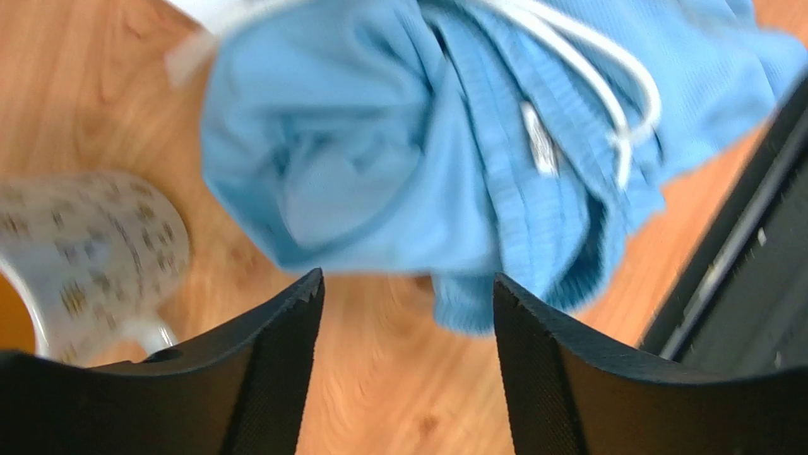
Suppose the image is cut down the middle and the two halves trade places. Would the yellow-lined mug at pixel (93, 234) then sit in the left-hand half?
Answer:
no
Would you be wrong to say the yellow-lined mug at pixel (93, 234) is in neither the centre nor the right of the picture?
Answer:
no
